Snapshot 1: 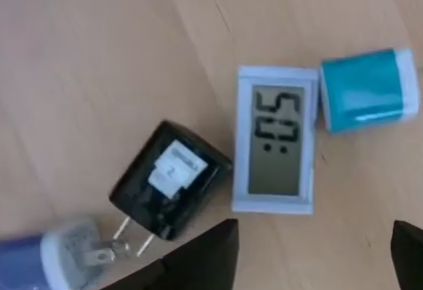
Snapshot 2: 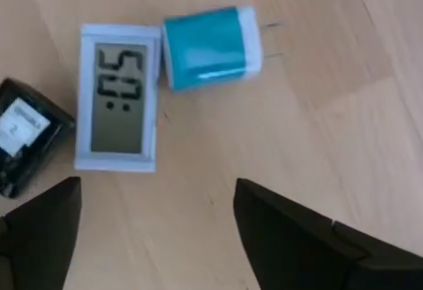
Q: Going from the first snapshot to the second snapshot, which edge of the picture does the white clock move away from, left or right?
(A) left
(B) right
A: (B)
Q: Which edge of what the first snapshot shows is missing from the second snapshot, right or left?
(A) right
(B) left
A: (B)
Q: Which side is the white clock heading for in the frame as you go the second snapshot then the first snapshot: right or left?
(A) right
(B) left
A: (A)
